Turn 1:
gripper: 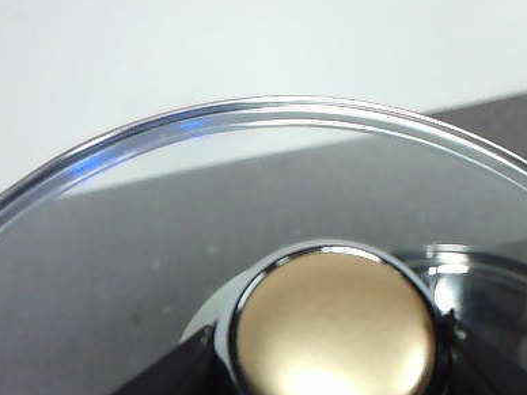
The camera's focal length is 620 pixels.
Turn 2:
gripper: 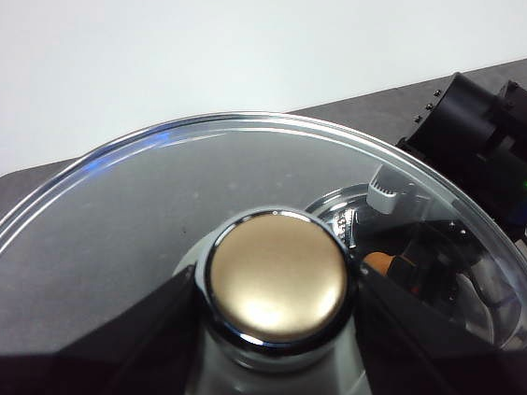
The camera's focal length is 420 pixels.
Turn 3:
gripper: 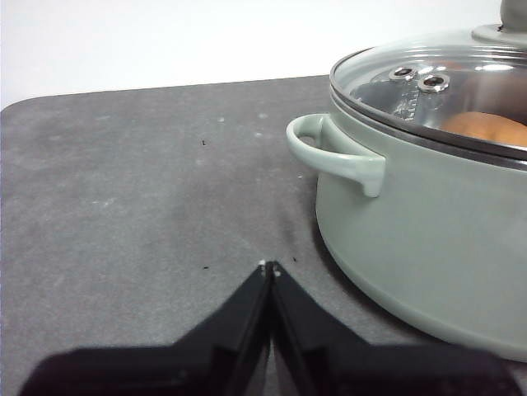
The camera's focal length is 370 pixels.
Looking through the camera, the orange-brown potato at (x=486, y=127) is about 26.3 centimetres away.
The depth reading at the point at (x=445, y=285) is 19.7 centimetres.
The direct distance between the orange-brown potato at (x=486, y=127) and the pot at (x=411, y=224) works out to 11.9 centimetres.
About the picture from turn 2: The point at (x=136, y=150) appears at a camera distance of 22.0 centimetres.
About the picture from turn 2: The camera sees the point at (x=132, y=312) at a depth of 9.8 centimetres.
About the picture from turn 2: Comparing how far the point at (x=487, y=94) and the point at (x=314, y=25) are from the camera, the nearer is the point at (x=487, y=94).
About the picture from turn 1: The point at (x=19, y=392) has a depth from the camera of 59.0 centimetres.
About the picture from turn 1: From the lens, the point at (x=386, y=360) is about 10.7 centimetres away.
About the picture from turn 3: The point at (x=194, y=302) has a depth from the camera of 27.7 centimetres.
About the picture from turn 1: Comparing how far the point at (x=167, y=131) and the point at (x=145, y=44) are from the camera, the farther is the point at (x=145, y=44).
